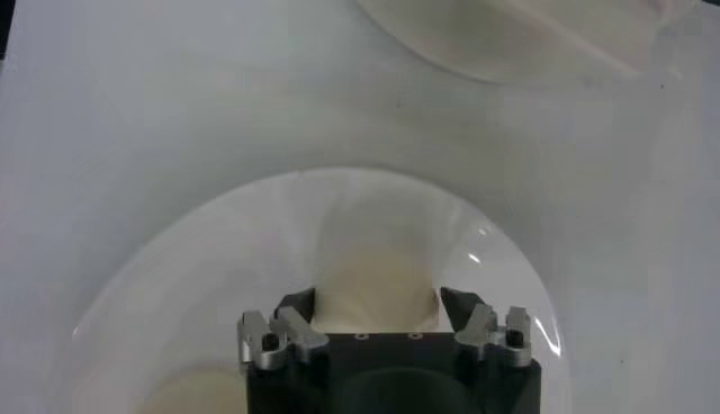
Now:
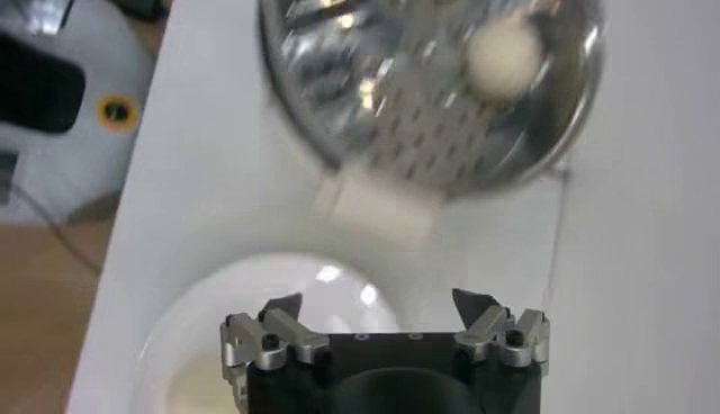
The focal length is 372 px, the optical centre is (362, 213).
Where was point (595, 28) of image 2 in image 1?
out of view
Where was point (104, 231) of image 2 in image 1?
hidden
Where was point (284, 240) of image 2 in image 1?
[338, 146]
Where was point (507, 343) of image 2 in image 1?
on the gripper
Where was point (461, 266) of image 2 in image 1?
[640, 197]
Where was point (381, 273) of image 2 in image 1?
[512, 210]
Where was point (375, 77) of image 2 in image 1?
out of view
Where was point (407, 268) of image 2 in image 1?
[554, 200]
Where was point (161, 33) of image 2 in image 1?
out of view
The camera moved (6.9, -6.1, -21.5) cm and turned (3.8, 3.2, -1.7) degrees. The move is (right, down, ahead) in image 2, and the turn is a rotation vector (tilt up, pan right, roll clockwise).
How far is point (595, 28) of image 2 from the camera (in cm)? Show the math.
Match in image 1: out of view, so can't triangulate
Depth: about 33.0 cm
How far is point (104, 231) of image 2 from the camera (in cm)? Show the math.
Match in image 1: hidden, so can't triangulate
Depth: about 108.9 cm
